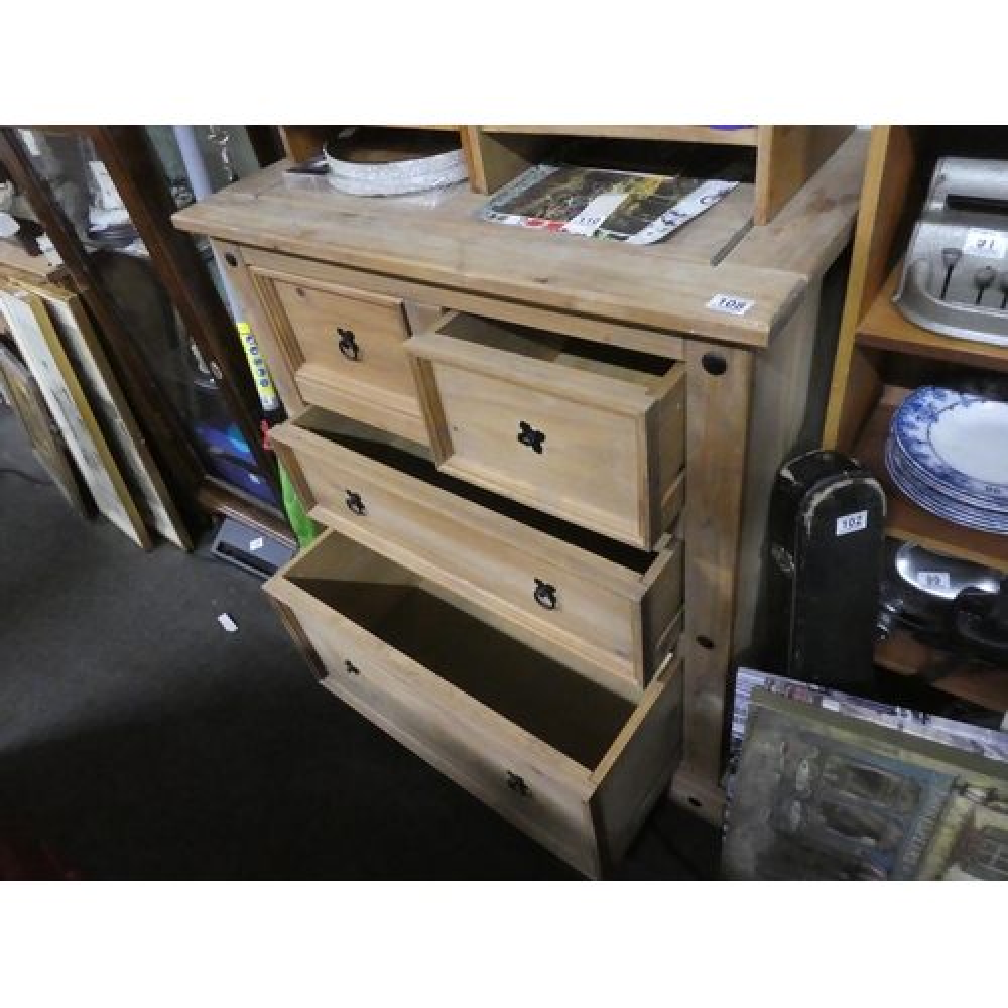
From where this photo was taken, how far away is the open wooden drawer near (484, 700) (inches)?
75.4in
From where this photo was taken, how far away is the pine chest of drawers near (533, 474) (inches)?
54.1in
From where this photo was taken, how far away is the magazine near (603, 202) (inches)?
52.6in
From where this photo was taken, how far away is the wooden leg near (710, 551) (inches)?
54.8in
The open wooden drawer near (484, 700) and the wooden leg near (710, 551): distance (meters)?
0.667m
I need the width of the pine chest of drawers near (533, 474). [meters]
0.938m
